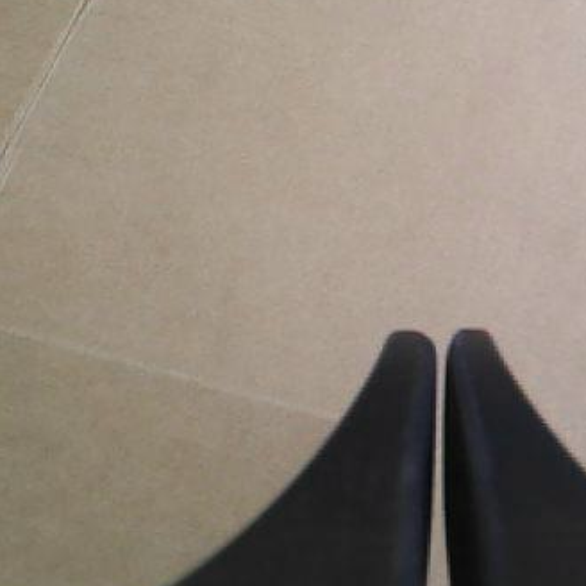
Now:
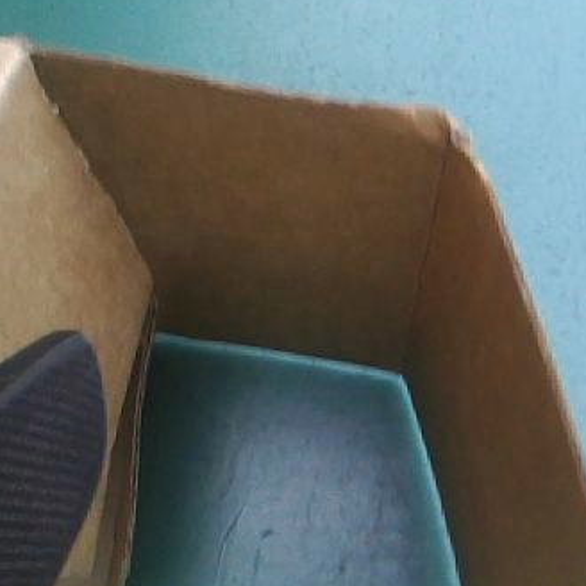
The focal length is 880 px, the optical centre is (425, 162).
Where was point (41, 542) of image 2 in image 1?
on the gripper
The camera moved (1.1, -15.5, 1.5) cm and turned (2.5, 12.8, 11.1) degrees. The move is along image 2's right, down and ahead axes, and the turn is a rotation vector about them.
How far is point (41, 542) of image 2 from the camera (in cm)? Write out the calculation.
Same point in image 1: it moves with the camera, so can't triangulate
Estimated depth ≈ 10.6 cm
